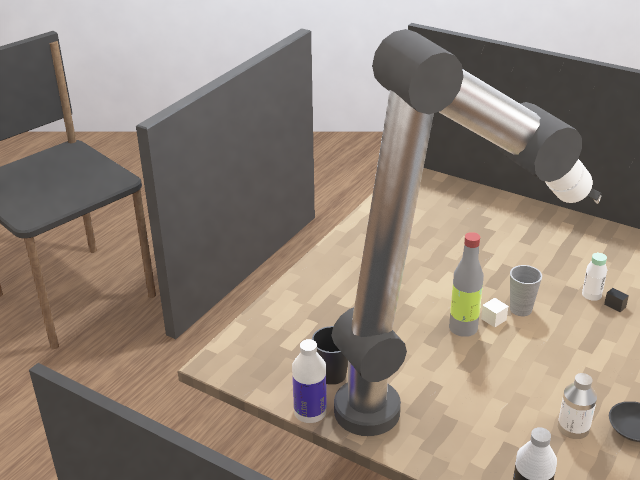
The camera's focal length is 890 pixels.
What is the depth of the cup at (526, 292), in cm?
188.7
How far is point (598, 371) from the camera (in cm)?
176.4
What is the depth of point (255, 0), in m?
3.757
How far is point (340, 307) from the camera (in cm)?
194.0
